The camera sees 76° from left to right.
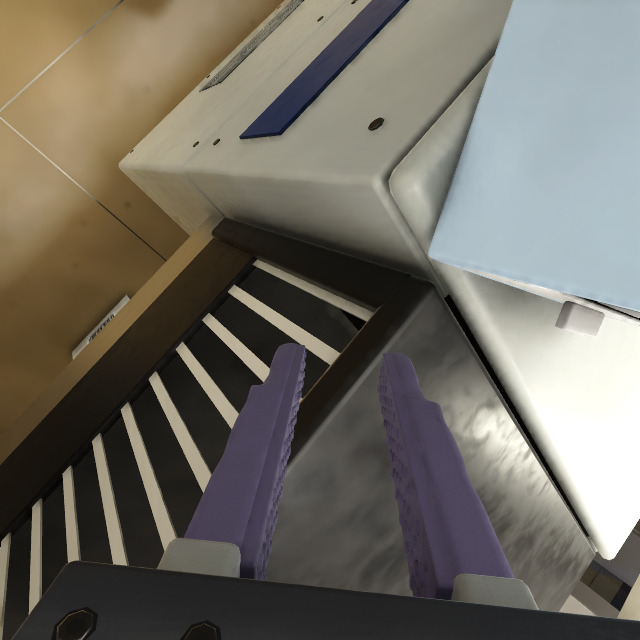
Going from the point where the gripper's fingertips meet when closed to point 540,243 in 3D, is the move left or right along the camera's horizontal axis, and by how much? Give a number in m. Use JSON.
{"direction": "right", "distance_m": 0.090}

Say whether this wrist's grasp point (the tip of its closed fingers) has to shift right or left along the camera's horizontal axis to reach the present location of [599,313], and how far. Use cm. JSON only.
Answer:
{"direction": "right", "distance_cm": 17.7}

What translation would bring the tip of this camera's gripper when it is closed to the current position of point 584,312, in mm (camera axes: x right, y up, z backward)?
(158, 24, -91)

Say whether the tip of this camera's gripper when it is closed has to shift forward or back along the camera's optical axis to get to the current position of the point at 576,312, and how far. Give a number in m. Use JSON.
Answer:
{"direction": "forward", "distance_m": 0.085}

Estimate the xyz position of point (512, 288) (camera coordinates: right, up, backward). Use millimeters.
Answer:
(140, 23, -296)

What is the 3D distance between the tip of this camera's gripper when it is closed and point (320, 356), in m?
0.137

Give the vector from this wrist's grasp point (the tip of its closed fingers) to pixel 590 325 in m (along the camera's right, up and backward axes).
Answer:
(0.169, 0.016, -0.102)

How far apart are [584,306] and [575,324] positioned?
0.013 metres

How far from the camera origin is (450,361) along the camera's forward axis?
0.984 feet

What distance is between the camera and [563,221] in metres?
0.177

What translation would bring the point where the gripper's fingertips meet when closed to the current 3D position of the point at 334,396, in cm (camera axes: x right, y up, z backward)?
(0.0, -2.9, -8.7)

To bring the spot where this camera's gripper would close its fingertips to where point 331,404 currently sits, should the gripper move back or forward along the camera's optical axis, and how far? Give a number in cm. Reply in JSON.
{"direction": "forward", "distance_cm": 8.6}

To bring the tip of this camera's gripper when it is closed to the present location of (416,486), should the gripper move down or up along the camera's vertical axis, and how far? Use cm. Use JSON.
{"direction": "down", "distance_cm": 1.8}

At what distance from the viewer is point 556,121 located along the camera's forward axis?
0.185 metres

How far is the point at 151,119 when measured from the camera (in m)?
1.177

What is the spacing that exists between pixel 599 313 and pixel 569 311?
0.039 m

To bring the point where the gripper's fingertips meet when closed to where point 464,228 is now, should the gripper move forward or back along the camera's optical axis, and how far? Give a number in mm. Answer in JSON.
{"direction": "forward", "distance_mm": 50}

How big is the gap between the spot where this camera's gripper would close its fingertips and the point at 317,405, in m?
0.096

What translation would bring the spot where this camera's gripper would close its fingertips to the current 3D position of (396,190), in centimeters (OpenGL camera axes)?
(3.3, 9.1, -5.9)

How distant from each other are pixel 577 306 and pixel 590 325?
0.097ft
